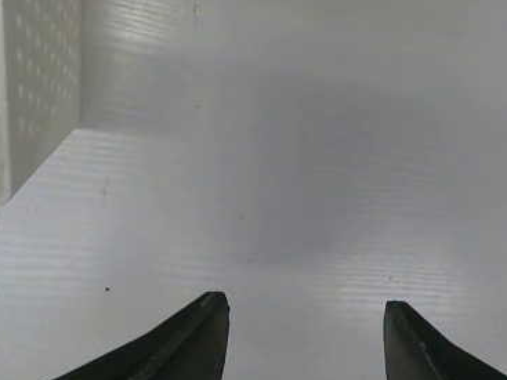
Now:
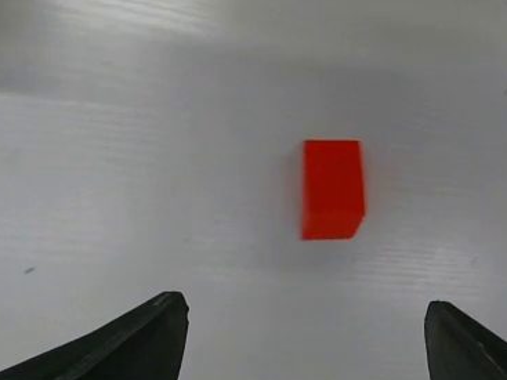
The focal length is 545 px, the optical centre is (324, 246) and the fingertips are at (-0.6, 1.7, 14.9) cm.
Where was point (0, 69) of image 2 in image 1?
[101, 110]
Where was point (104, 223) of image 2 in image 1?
[170, 243]
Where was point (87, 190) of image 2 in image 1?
[157, 213]
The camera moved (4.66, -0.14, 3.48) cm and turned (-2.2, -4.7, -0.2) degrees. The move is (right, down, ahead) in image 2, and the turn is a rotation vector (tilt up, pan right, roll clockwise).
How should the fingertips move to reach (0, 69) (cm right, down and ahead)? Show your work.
Match in image 1: (101, 110)
Lens distortion: small
Corrected for the turn = (101, 110) rotated by (2.2, 4.7, 0.2) degrees = (150, 91)
Shift in x = 150 − 0 = 150 px
Pixels from centre = 150 − 324 = -174 px
Depth = (focal length × move right − pixels from centre × move ahead) ÷ shift = (545 × 4.66 − (-174) × 3.48) ÷ 150 = (2539.7 − (-605.52)) ÷ 150 = 3145.22 ÷ 150 = 21.0 cm
Right of the camera ≈ -12.7 cm
Down from the camera ≈ -6.9 cm
From the fingertips = (right, down, depth) − fingertips = (-12.7, -6.9, 21.0) − (-0.6, 1.7, 14.9) = (-12.1, -8.6, 6.1) cm
Between the fingers? no
